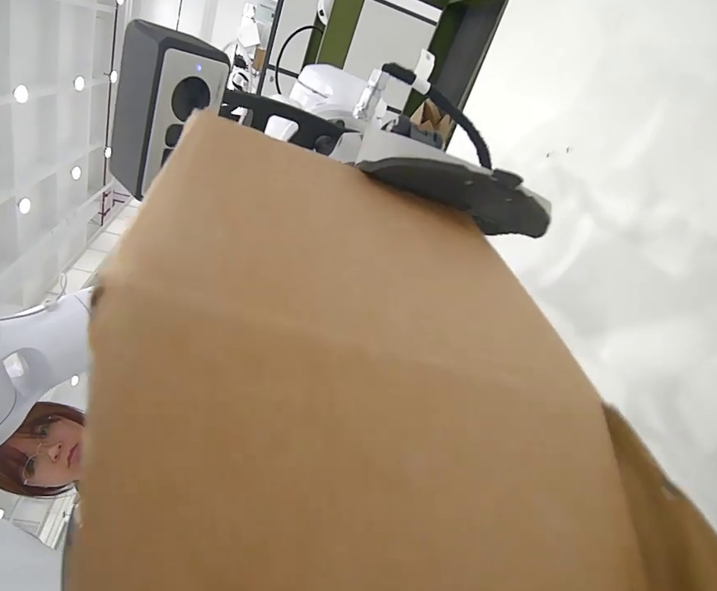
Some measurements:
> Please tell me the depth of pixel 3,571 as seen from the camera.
205 mm, roughly.
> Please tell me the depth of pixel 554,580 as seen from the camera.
54 mm, roughly.
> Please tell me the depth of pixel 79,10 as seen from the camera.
4393 mm, roughly.
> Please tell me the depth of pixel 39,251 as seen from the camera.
4573 mm, roughly.
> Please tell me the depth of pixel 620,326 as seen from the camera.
296 mm, roughly.
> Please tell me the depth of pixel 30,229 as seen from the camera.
4483 mm, roughly.
